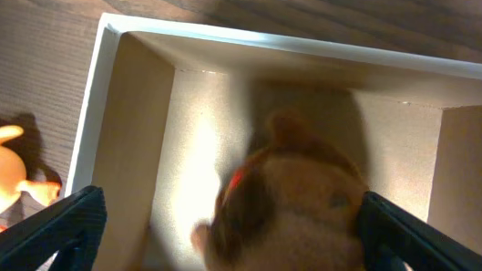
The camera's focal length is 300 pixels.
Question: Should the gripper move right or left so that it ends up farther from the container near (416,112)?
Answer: Left

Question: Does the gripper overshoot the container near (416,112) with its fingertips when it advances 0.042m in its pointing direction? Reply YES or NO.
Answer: NO

